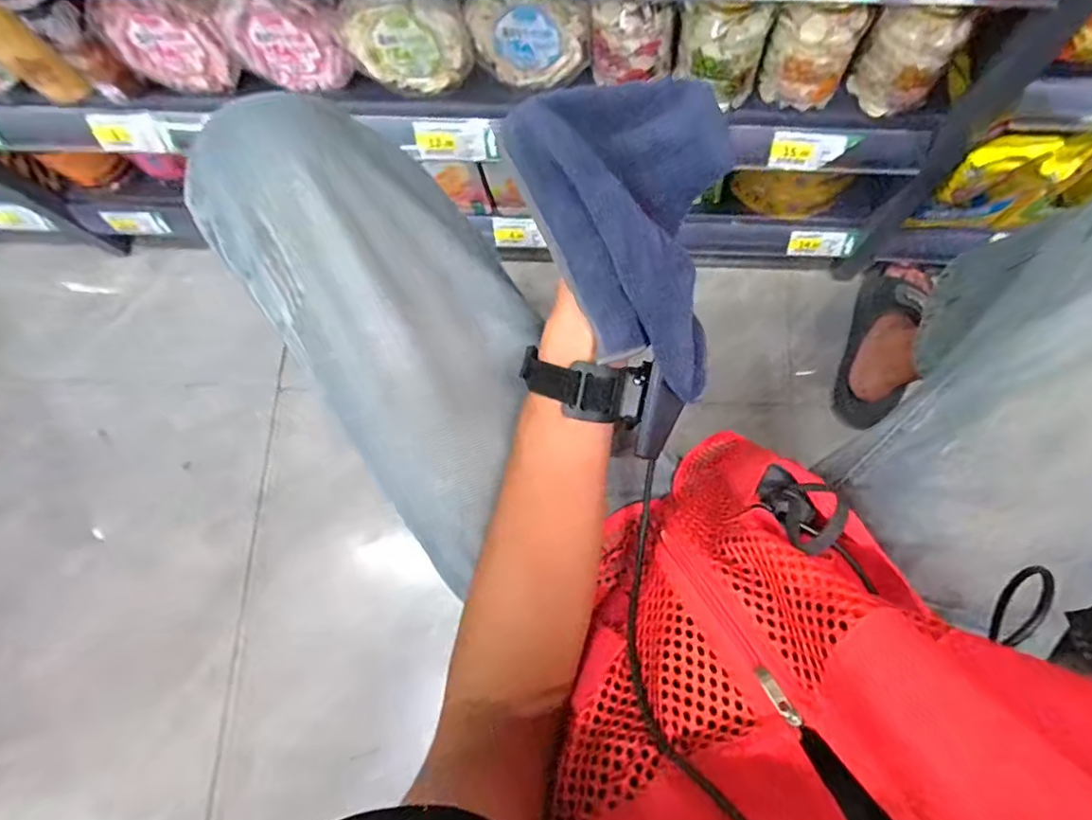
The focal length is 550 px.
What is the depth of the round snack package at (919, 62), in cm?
52.5
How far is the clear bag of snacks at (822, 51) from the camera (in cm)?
53.0
